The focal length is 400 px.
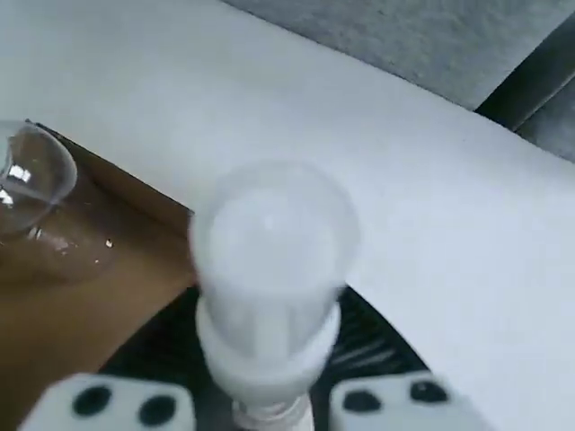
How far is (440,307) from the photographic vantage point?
9.43 inches

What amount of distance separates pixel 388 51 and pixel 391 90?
3.4 centimetres

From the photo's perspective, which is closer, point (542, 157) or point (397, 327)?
point (397, 327)

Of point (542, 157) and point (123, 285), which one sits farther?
point (542, 157)

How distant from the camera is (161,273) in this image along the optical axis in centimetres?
21.6

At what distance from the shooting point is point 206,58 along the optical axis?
0.270 metres

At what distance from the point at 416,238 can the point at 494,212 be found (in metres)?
0.061

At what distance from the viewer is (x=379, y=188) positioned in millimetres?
261

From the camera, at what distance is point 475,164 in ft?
0.916

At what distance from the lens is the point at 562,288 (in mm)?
258

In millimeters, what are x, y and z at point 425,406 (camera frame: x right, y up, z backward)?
(24, -35, -75)

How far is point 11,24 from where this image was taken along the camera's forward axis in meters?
0.251

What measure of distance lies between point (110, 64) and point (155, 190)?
0.123 meters

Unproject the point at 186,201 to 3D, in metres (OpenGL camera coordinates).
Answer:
(-0.063, 0.008, -0.232)

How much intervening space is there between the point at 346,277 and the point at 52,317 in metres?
0.154

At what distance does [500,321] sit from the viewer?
0.797 feet

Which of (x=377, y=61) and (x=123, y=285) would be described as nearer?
(x=123, y=285)

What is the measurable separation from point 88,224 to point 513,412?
253mm

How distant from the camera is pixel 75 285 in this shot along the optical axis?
20.7 cm

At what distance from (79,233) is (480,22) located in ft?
0.778

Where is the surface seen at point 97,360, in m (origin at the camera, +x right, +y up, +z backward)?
(-0.097, -0.070, -0.198)
